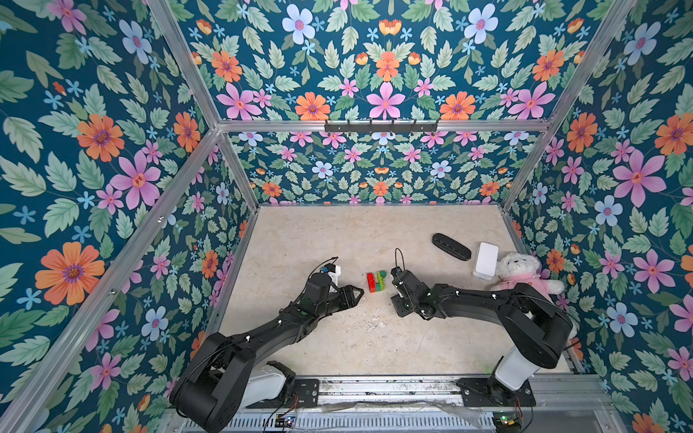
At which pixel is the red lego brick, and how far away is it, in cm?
(371, 280), 95.5 cm
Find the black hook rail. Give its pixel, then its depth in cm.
(349, 128), 93.7 cm
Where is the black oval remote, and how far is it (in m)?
(445, 244), 1.045 m
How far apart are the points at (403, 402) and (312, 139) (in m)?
0.923
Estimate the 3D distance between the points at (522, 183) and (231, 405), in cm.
123.7
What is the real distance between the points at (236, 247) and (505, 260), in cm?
107.3
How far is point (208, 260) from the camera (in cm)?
94.3
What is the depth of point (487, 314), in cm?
53.1
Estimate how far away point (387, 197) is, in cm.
123.9
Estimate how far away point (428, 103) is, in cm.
90.3
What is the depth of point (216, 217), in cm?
99.0
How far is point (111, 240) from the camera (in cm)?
58.5
